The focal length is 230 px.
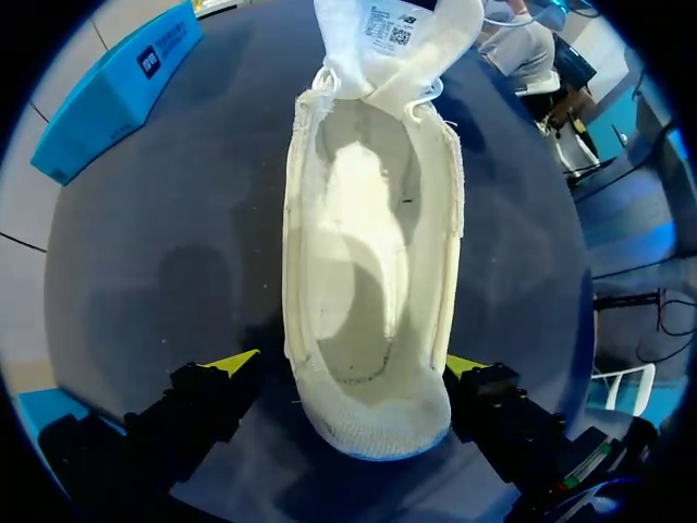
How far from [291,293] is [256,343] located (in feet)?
0.315

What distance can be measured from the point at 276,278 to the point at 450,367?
5.26 inches

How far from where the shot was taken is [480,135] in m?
0.215

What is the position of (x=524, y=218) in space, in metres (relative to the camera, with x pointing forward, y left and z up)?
(0.199, -0.200, 0.055)

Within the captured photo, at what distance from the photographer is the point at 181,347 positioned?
151 mm

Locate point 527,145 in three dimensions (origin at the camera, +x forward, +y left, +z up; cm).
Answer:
(22.5, -26.7, 18.0)

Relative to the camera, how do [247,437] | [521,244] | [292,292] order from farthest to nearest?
[521,244] > [247,437] > [292,292]

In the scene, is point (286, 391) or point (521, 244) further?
point (521, 244)

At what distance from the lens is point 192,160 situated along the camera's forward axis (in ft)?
0.594

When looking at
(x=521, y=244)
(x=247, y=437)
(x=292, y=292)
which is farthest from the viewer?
(x=521, y=244)

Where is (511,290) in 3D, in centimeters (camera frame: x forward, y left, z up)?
(18.2, -16.0, -2.3)

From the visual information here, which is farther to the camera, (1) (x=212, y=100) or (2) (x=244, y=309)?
(1) (x=212, y=100)

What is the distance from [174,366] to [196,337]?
0.137 ft

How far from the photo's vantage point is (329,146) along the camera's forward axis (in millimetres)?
165

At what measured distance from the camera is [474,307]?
6.95 inches

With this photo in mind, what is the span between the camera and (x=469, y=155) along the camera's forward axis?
0.206 m

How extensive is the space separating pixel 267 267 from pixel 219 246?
4.7 cm

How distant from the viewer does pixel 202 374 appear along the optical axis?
64mm

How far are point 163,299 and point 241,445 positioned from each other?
0.480 feet

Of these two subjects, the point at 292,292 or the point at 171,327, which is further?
the point at 171,327

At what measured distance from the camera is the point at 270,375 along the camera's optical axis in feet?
0.510

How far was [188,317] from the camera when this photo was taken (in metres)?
0.157

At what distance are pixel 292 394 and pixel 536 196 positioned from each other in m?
0.342
